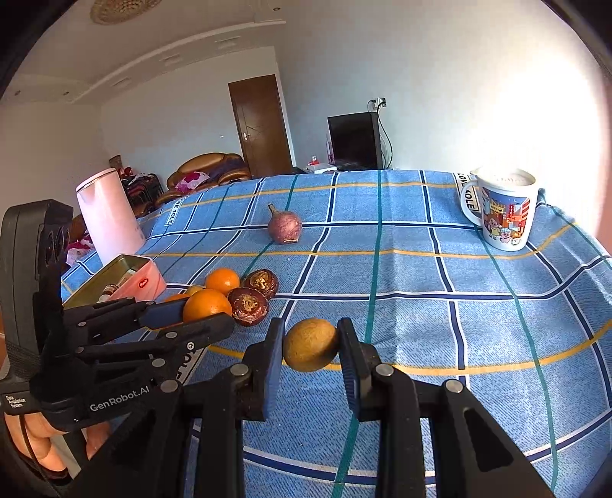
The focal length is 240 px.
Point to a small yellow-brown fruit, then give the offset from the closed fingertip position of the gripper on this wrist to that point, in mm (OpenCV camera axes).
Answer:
(311, 345), offset (0, 0, -27)

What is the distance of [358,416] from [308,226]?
31.6 cm

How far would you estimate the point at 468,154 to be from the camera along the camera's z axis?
879 millimetres

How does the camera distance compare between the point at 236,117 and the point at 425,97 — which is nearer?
the point at 425,97

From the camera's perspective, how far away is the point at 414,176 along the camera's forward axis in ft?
1.148

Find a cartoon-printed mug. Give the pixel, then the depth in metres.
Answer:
[501, 209], 0.208 metres

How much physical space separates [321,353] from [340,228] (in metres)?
0.262

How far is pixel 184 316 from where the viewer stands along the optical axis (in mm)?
156

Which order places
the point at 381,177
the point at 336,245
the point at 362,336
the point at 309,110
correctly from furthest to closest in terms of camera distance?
1. the point at 309,110
2. the point at 381,177
3. the point at 336,245
4. the point at 362,336

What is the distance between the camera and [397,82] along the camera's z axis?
1.090 m

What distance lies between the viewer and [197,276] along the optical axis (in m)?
0.300

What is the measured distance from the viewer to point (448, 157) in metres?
1.016

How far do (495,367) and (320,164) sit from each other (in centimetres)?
244.3

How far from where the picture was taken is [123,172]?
9.786 feet

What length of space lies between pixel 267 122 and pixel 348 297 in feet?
14.925

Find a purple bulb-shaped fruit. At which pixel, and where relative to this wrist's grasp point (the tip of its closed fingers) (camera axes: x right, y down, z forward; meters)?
(285,228), offset (-0.033, -0.084, 0.187)

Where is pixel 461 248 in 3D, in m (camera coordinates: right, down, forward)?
(0.194, -0.019, 0.254)

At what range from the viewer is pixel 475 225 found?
0.289 meters

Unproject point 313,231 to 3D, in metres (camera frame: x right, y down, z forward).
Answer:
(0.007, -0.049, 0.352)

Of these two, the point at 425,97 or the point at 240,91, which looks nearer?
the point at 425,97
